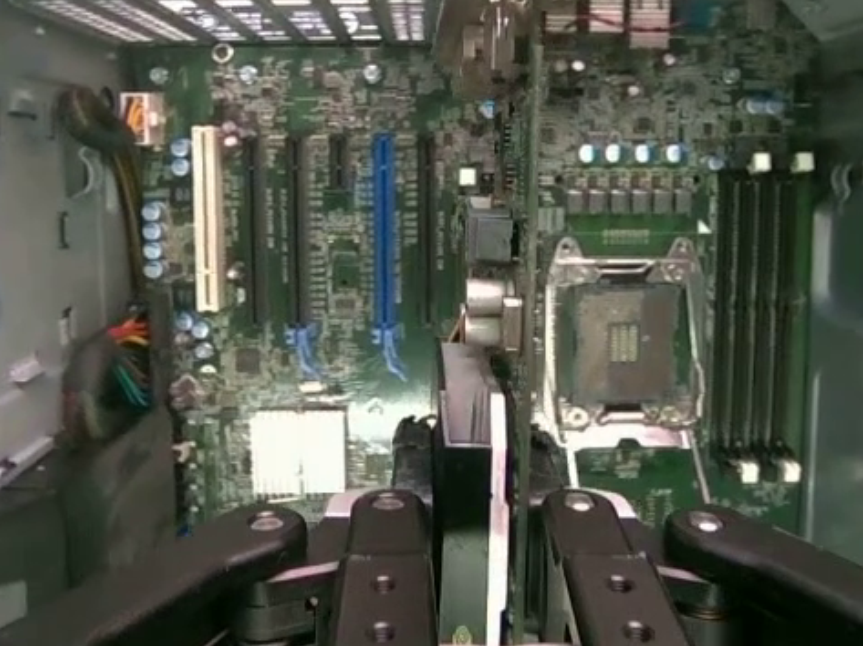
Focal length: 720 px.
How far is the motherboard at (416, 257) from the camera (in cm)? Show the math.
Real size ≈ 31.7 cm
Opposite edges: (145, 255), (807, 261)
Size in the image = √((807 − 145)² + (261 − 255)²) = 662 px
Distance = focal length × real size ÷ size in the image = 720 × 31.7 ÷ 662 = 34.5 cm
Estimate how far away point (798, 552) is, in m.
0.092
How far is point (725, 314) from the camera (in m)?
0.347
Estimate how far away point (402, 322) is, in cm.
34.5
